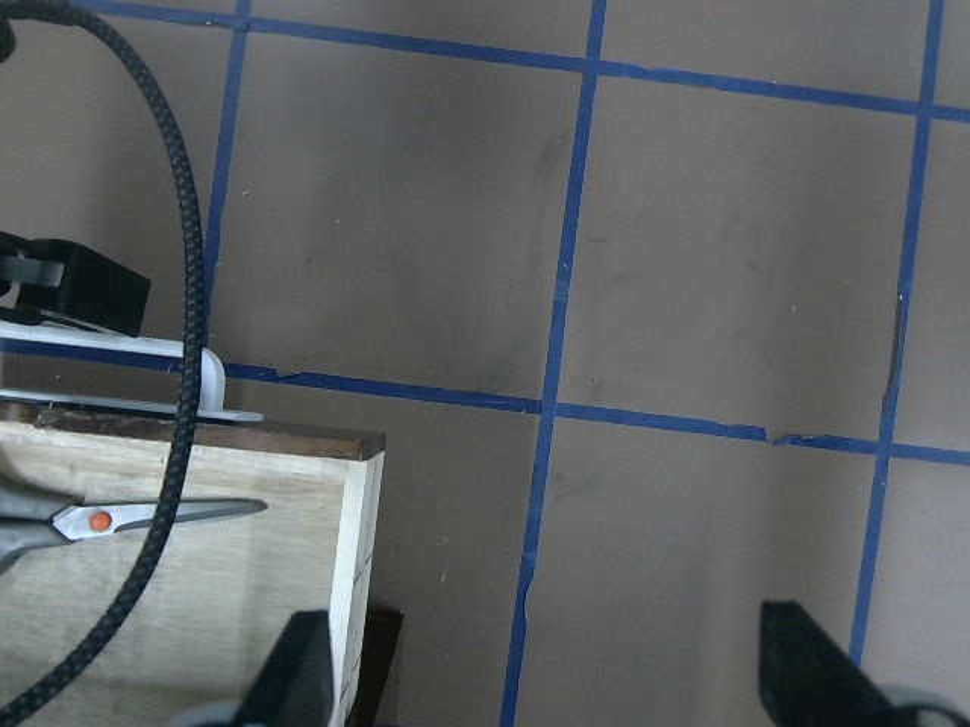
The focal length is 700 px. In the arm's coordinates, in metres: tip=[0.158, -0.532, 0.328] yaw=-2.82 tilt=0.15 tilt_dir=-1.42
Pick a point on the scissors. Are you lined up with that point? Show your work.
Scissors: pixel (38, 518)
Spot straight below the gripper: (499, 469)
Error right in the image ≈ -0.230 m
Error up in the image ≈ -0.003 m
Image right, in the arm's axes = (cos(yaw), sin(yaw)) = (cos(-2.82), sin(-2.82)) = (-0.949, -0.316)
Image up, in the arm's axes = (-sin(yaw), cos(yaw)) = (0.316, -0.949)
Move = error right × image right + error up × image up = -0.230 × (-0.949, -0.316) + (-0.003) × (0.316, -0.949) = (0.217, 0.076) m
Target = tip + move = (0.158, -0.532) + (0.217, 0.076) = (0.375, -0.456) m
Distance to move = √(0.217² + 0.076²) = 0.230 m
Lined up (within 0.02 m)? 0.230 ≥ 0.02, so no
